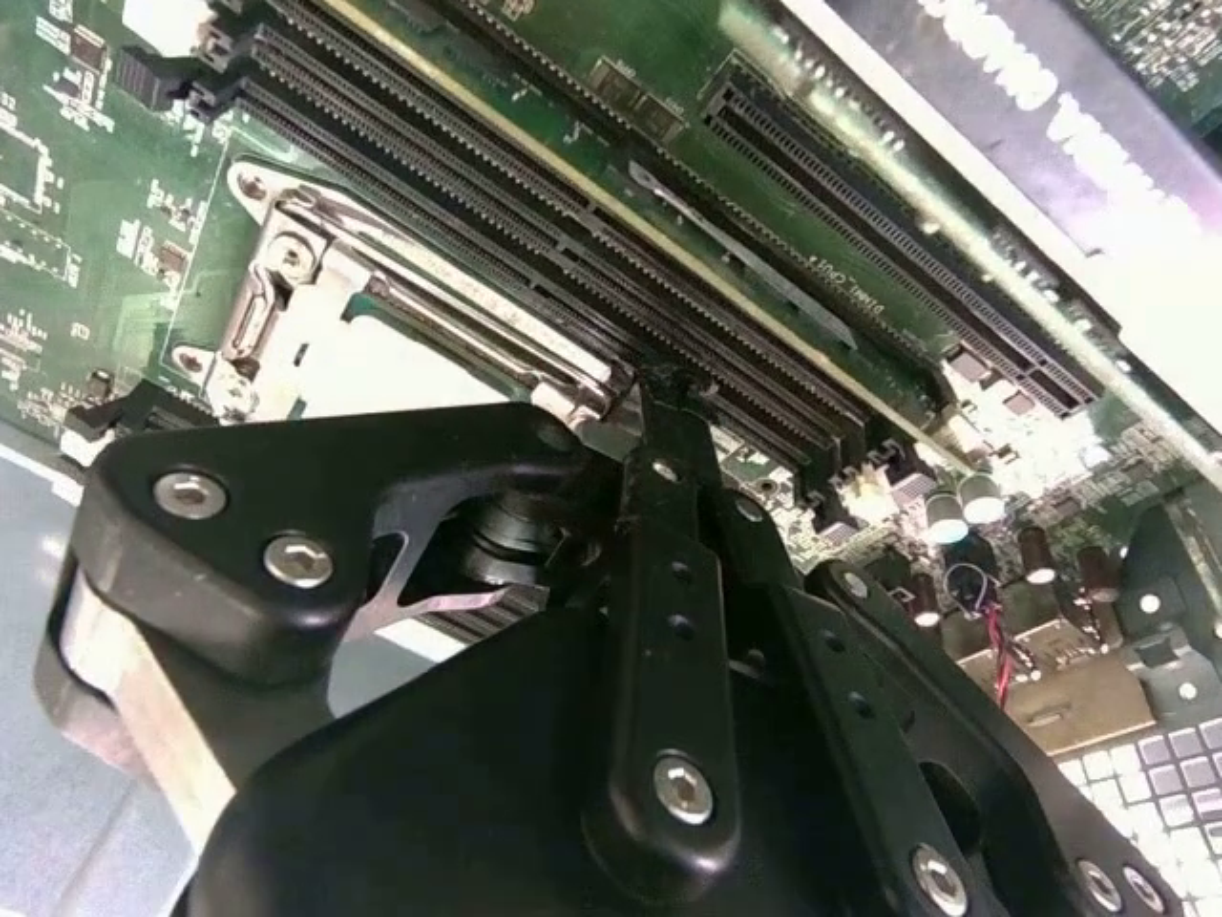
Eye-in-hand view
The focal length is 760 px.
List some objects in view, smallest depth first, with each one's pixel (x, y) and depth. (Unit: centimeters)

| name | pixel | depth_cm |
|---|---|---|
| green RAM module | [856, 325] | 14.5 |
| green motherboard | [125, 241] | 15.8 |

